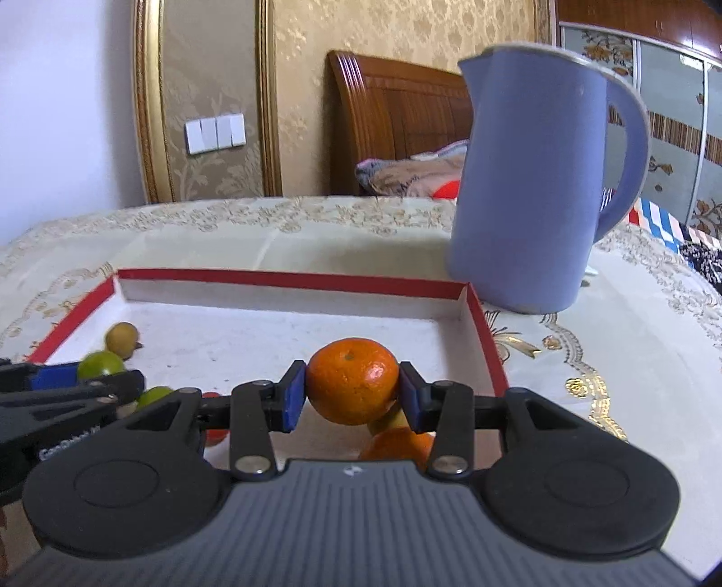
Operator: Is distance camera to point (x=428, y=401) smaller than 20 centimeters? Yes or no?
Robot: Yes
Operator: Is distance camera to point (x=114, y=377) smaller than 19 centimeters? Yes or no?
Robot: Yes
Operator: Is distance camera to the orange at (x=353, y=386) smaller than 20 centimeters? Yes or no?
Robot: Yes
